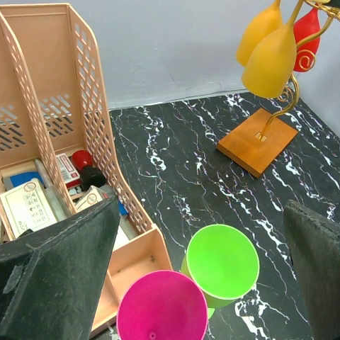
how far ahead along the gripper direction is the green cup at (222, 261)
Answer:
about 2.2 inches
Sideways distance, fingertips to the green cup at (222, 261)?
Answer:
right by 1.0 inches
